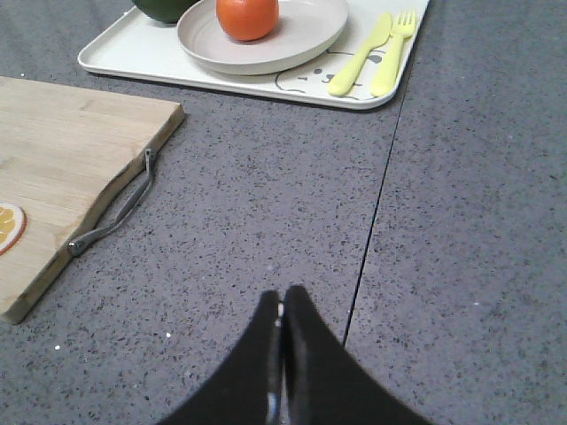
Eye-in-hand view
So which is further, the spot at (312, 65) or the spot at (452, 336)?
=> The spot at (312, 65)
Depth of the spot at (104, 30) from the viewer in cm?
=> 59.2 cm
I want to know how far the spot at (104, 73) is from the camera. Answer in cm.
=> 50.5 cm
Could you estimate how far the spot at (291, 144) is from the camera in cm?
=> 39.9 cm
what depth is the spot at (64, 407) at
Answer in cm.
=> 26.0 cm
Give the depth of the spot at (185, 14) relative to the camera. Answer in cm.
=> 53.3 cm
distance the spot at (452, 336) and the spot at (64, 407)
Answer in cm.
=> 23.5 cm
